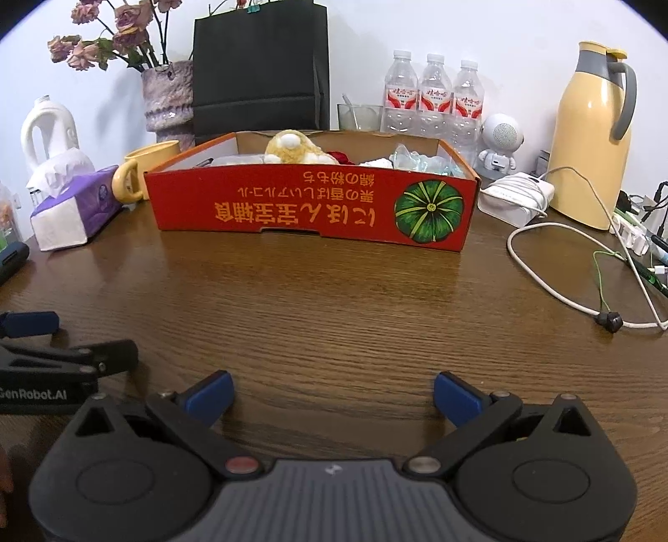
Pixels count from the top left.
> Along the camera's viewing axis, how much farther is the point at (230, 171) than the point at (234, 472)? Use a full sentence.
Seen from the camera, the point at (230, 171) lies further off than the point at (234, 472) by about 19.3 cm.
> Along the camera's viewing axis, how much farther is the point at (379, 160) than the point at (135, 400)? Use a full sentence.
Seen from the camera, the point at (379, 160) lies further off than the point at (135, 400) by about 23.9 cm.
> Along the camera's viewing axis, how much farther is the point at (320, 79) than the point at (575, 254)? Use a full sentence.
Seen from the camera, the point at (320, 79) lies further off than the point at (575, 254) by about 16.2 cm.
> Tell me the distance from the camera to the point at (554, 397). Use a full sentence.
The camera sees the point at (554, 397) at a depth of 14.2 cm.
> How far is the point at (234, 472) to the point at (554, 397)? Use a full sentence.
Going straight from the point at (234, 472) to the point at (554, 397) covers 17.4 cm.
